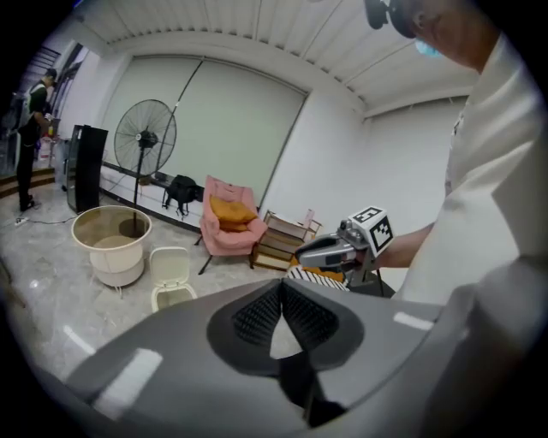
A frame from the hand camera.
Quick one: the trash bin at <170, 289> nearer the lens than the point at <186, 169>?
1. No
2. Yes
2.

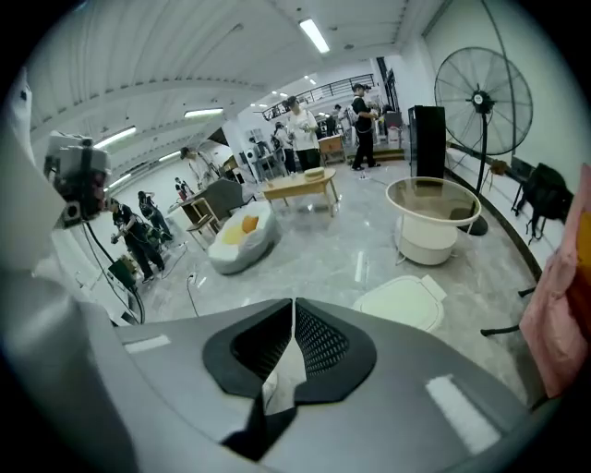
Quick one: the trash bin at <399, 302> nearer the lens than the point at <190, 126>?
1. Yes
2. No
1.

